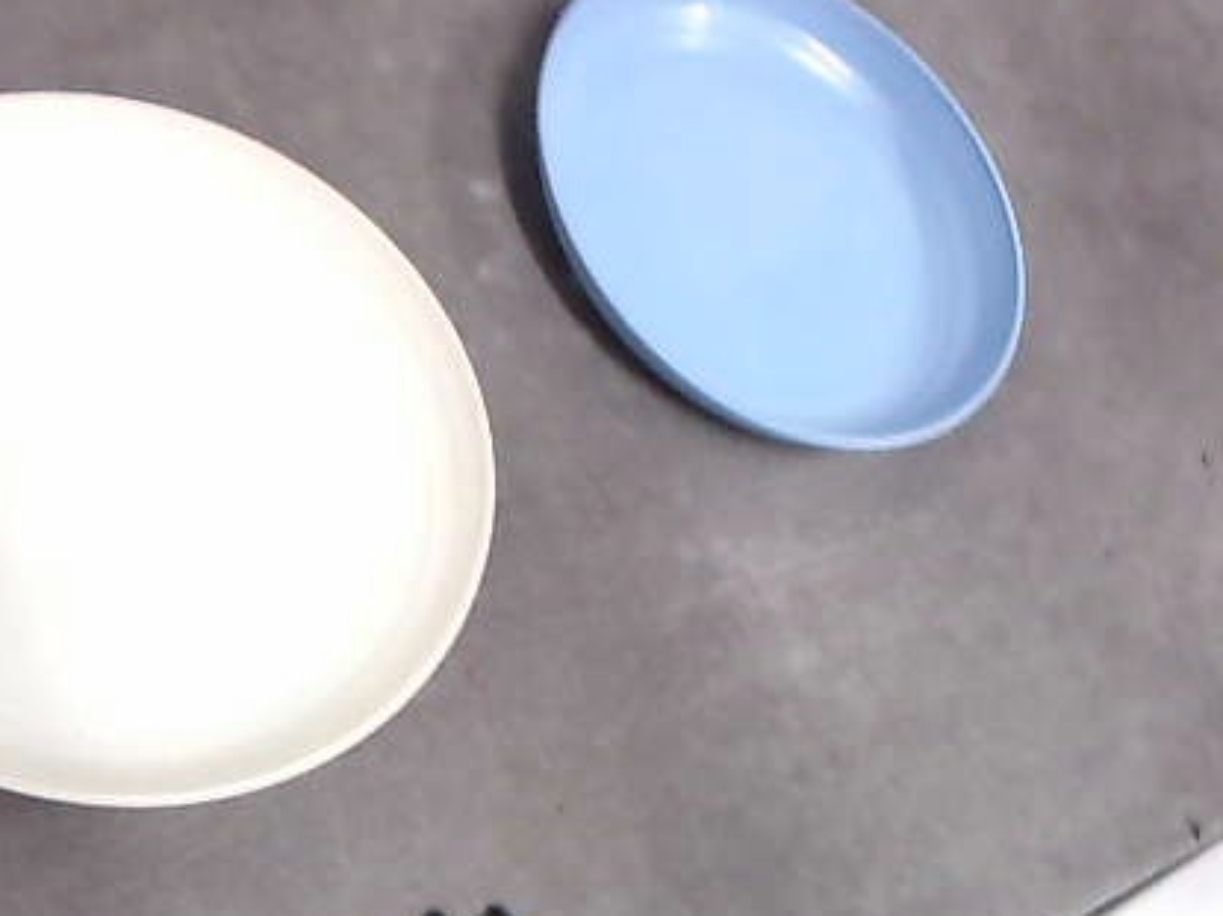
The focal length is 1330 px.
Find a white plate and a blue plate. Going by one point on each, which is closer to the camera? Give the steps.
White plate: pixel (86, 449), depth ≈ 36.9 cm
Blue plate: pixel (779, 195), depth ≈ 50.0 cm
Comparison: 36.9 < 50.0
Closer to the camera: white plate
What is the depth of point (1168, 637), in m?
0.510
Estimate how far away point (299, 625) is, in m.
0.371
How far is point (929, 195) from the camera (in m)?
0.525
